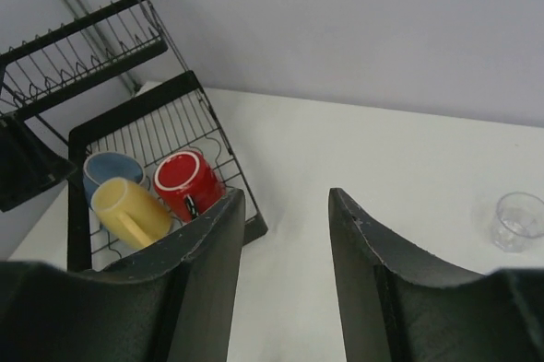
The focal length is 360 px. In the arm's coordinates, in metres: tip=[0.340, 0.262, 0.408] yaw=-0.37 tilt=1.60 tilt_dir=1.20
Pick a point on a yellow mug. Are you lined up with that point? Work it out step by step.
Yellow mug: pixel (124, 205)
Going straight down, the gripper lands: below the image
Gap right in the image ≈ -0.279 m
Gap up in the image ≈ 0.183 m
Image right, in the arm's axes = (cos(yaw), sin(yaw)) = (cos(-0.37), sin(-0.37)) = (0.932, -0.362)
Image up, in the arm's axes = (-sin(yaw), cos(yaw)) = (0.362, 0.932)
Move = gap right · image right + gap up · image up = -0.279 · (0.932, -0.362) + 0.183 · (0.362, 0.932) = (-0.194, 0.272) m
Target = tip + move = (0.340, 0.262) + (-0.194, 0.272) = (0.146, 0.534) m
Distance to move = √((-0.194)² + 0.272²) = 0.334 m
Lined up (within 0.02 m)? 0.334 ≥ 0.02, so no
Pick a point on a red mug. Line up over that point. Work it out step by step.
Red mug: pixel (187, 184)
Going straight down, the gripper lands: below the image
Gap right in the image ≈ -0.195 m
Gap up in the image ≈ 0.214 m
Image right, in the arm's axes = (cos(yaw), sin(yaw)) = (cos(-0.37), sin(-0.37)) = (0.932, -0.362)
Image up, in the arm's axes = (-sin(yaw), cos(yaw)) = (0.362, 0.932)
Move = gap right · image right + gap up · image up = -0.195 · (0.932, -0.362) + 0.214 · (0.362, 0.932) = (-0.104, 0.270) m
Target = tip + move = (0.340, 0.262) + (-0.104, 0.270) = (0.236, 0.532) m
Distance to move = √((-0.104)² + 0.270²) = 0.289 m
Lined up before moving (within 0.02 m)? 0.289 ≥ 0.02, so no
